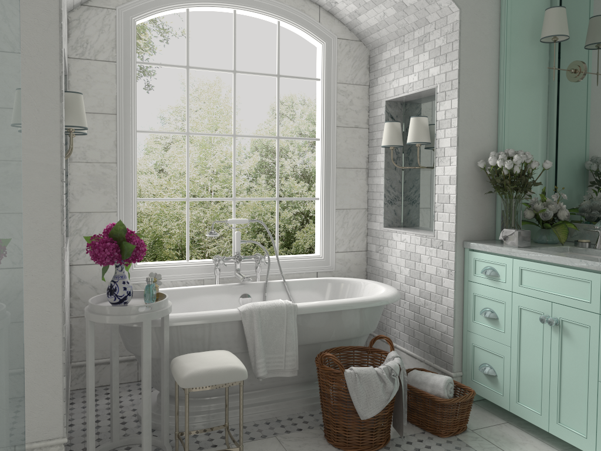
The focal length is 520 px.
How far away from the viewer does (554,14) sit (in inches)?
137

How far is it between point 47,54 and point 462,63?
2597 mm

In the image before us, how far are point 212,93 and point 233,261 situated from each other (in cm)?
582

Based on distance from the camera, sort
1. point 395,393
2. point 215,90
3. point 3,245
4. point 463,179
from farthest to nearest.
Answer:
point 215,90 > point 463,179 > point 395,393 > point 3,245

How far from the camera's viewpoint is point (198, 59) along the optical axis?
9.16 m

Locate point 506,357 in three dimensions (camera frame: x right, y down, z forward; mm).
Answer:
(1311, 980, 3305)

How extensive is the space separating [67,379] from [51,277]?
69cm

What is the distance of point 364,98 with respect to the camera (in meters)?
4.69

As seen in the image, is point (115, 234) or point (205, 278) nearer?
point (115, 234)

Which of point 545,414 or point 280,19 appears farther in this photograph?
point 280,19

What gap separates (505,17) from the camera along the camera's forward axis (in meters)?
3.68

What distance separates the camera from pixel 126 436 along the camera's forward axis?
3.15 meters

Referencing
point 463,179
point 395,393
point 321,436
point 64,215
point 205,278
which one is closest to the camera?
point 64,215

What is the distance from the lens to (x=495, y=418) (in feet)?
11.3

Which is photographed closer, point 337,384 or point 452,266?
point 337,384

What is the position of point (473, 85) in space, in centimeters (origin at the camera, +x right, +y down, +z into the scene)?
(121, -83, 365)

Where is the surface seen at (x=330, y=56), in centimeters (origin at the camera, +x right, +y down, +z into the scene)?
(26, -129, 454)

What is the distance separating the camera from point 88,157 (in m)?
3.82

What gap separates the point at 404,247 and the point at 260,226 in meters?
5.74

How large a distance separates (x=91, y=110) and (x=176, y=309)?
1583 millimetres

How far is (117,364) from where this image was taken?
2995 millimetres

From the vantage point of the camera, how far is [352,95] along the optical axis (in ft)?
15.2

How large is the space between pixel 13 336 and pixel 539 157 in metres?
3.61
